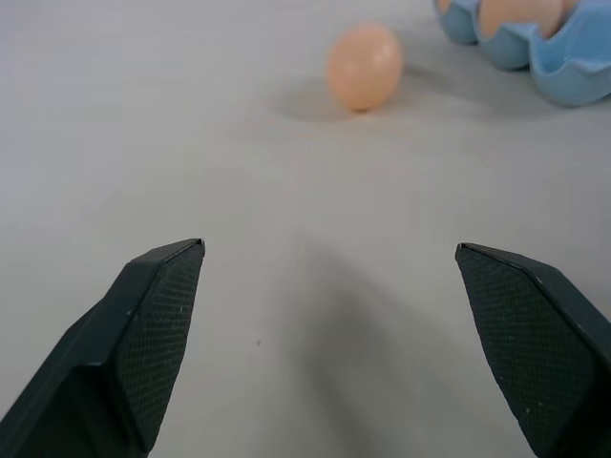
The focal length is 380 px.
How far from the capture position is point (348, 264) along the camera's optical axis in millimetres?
139

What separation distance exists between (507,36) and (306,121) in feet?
0.406

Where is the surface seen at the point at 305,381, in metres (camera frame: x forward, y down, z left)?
(0.108, 0.043, 0.000)

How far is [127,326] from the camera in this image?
2.40 inches

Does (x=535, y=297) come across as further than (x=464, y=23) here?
No

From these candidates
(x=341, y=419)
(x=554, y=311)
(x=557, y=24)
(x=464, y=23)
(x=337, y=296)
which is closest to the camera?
(x=554, y=311)

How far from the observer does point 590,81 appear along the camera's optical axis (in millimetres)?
178

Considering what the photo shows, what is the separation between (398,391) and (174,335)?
0.201 ft

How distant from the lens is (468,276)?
97 mm

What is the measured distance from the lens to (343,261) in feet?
0.460

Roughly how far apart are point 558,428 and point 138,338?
0.073 meters

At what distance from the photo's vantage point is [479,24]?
23.0cm

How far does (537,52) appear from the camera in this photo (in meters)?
0.197

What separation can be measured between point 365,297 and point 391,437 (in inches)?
1.80

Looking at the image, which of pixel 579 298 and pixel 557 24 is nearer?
pixel 579 298

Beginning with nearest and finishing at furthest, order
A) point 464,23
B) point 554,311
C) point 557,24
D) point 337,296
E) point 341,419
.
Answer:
1. point 554,311
2. point 341,419
3. point 337,296
4. point 557,24
5. point 464,23

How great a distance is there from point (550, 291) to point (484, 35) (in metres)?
0.216

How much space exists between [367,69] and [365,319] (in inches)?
5.25

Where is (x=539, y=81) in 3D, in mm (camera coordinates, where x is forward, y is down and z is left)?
(197, -79, -125)

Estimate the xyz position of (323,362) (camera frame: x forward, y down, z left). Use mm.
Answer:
(113, 40, -6)

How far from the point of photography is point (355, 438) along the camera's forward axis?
0.098 metres

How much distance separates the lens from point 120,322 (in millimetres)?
61

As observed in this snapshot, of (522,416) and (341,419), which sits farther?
(341,419)
